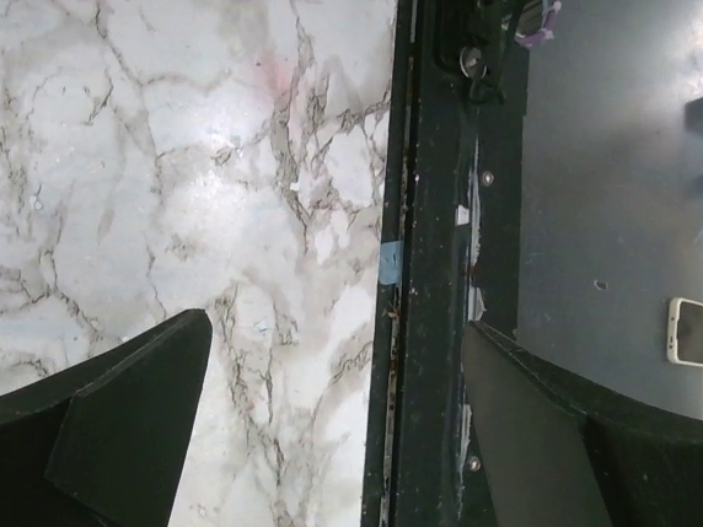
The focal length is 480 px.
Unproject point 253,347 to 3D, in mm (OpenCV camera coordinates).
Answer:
(-61, 52, 299)

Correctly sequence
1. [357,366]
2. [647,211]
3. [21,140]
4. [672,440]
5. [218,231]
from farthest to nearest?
[647,211] > [357,366] > [218,231] > [21,140] > [672,440]

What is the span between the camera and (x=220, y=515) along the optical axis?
28.2 centimetres

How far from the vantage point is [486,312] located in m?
0.41

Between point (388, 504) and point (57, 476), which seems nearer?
point (57, 476)

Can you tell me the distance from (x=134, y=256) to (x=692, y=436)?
0.26 metres

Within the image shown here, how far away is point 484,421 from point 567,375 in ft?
0.11

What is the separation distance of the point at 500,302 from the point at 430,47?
22.0cm

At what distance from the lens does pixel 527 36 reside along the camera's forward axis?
45.4 cm

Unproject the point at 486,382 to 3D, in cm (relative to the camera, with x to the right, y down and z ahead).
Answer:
(3.4, 3.0, 11.9)

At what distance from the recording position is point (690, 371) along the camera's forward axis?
60.3cm

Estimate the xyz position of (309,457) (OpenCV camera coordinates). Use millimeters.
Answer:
(-28, 129, 316)

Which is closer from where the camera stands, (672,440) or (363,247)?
(672,440)

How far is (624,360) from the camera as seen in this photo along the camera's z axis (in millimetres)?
524

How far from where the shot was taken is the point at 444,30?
0.39 meters

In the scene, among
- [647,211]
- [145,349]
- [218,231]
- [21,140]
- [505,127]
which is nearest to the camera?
[145,349]

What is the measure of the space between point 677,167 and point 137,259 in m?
0.65

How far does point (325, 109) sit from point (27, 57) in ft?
0.57

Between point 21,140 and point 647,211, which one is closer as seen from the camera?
point 21,140

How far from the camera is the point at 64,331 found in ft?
0.80

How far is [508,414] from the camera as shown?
0.10m

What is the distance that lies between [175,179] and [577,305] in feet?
1.30

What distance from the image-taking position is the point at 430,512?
369mm
